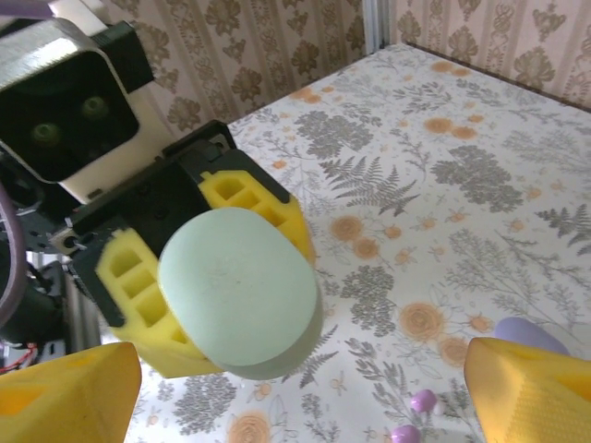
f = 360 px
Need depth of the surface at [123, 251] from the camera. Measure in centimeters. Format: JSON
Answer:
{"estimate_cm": 13.4}
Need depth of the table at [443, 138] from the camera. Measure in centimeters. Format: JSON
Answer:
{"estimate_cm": 52.9}
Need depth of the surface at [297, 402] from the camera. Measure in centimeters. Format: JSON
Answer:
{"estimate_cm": 33.2}
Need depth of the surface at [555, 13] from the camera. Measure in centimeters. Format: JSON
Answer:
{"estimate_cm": 49.3}
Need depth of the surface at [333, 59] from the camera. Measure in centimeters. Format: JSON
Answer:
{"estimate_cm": 81.1}
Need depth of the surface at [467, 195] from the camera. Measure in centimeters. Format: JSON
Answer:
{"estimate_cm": 45.0}
